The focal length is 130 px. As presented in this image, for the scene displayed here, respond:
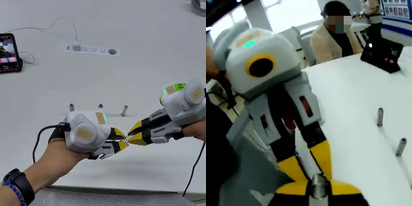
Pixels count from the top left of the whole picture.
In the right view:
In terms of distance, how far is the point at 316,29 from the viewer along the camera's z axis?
0.93 m

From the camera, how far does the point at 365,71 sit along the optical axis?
21.63 inches

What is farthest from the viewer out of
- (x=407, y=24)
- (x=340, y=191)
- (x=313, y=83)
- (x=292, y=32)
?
(x=292, y=32)

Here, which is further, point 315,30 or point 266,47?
point 315,30

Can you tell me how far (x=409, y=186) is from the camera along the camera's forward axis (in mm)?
166

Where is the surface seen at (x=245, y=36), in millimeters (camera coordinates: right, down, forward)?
(-61, -65, 105)

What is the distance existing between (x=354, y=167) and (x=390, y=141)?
0.364 feet

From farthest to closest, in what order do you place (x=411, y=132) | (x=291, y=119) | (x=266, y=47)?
1. (x=411, y=132)
2. (x=291, y=119)
3. (x=266, y=47)

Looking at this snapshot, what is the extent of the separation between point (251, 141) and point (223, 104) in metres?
3.61

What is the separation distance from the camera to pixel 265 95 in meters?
0.15

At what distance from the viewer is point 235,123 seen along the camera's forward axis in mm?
278

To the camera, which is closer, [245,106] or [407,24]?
[245,106]

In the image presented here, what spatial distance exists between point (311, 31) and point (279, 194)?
1.43 m

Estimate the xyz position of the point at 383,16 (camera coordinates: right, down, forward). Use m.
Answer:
(1.888, -2.387, 2.563)

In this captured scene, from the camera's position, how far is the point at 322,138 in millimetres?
128

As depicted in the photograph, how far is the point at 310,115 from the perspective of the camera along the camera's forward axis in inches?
5.59

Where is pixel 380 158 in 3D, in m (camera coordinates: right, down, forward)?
(0.157, 0.119, 0.242)

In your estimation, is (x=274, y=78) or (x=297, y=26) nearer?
(x=274, y=78)

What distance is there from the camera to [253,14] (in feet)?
11.26

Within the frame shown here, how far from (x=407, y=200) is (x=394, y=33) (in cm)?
360.5

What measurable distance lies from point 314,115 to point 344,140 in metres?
0.21

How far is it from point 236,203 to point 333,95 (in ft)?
1.46

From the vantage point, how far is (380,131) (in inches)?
11.69
